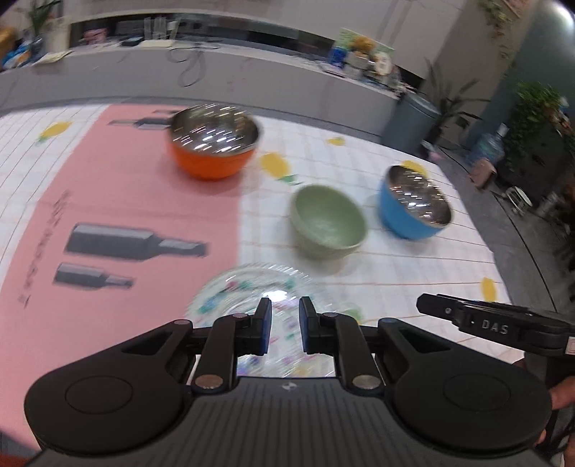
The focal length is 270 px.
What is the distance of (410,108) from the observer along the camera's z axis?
1.323 metres

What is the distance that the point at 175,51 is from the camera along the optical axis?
41.20 inches

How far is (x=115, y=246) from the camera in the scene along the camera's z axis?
0.837 ft

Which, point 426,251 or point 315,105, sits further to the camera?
point 315,105

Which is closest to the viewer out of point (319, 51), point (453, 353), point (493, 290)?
point (453, 353)

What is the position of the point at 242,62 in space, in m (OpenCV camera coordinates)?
(-0.242, -0.945, 1.186)

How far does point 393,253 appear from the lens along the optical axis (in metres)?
0.373

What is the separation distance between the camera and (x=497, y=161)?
182.6 cm

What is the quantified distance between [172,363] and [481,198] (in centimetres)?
224.8

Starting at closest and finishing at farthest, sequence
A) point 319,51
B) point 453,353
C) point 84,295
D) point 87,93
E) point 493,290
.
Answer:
point 453,353
point 84,295
point 493,290
point 87,93
point 319,51

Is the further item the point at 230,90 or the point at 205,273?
the point at 230,90

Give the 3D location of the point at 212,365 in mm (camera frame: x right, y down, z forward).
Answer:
(-21, 35, 66)

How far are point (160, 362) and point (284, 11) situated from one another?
1.753m

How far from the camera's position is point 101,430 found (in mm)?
34

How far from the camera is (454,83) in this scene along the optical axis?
1.527 metres

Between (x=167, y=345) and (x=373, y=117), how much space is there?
177.4 centimetres

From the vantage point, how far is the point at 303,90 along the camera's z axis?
53.75 inches

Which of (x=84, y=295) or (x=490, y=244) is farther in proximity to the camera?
(x=490, y=244)

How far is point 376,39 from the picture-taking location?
131.1cm

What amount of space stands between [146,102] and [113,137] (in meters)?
1.132

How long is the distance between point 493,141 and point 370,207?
2.332 meters

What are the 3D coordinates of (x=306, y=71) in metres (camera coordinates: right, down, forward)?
(0.099, -0.933, 1.275)

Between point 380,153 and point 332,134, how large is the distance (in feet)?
0.393
